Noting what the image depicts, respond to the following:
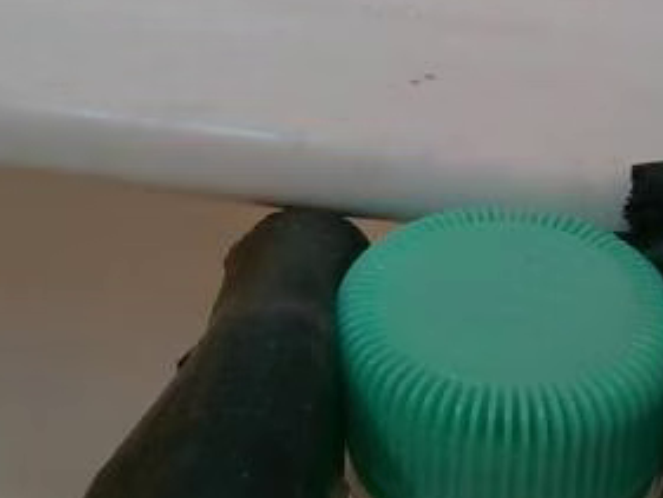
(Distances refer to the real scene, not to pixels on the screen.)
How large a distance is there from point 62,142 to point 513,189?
0.142ft

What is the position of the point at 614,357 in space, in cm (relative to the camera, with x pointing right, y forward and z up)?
(2.3, 7.4, -0.9)

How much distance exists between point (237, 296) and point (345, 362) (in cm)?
1.2

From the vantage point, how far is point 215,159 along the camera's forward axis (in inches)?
3.64

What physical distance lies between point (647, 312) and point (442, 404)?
2.1 centimetres

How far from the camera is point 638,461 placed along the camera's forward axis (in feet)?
0.239

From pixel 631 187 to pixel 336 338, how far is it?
1.42 inches

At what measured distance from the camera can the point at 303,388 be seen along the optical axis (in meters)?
0.070

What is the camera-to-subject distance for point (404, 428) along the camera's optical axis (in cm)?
7.3

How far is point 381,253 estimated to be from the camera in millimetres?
87

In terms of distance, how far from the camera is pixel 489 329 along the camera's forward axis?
3.04 inches

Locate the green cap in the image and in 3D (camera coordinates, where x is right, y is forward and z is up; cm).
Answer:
(510,374), at (1.4, 7.2, -1.0)

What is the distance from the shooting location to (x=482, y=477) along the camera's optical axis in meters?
0.072

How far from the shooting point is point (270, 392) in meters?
0.067

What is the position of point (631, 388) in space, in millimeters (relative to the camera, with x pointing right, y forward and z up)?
(23, 72, -11)
